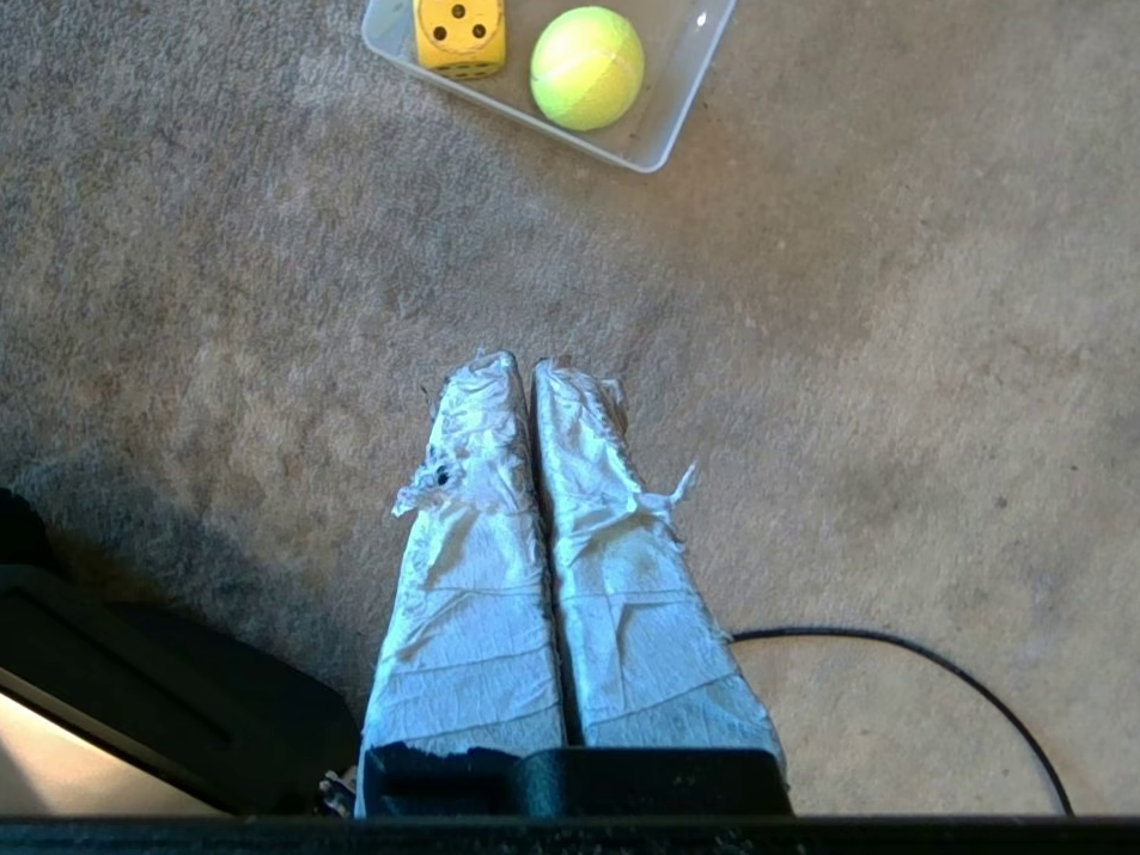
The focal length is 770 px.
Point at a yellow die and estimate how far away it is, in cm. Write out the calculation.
Position in the image: (452, 28)
Edge pixels: (416, 37), (505, 37)
Span in the image = 505 - 416 = 89 px
Physical span ≈ 5.1 cm
Distance = focal length × physical span / span in the image = 770 × 5.1 / 89 = 44.1 cm
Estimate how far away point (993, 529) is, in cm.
55.5
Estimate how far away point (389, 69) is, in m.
0.492
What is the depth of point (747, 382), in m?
0.528
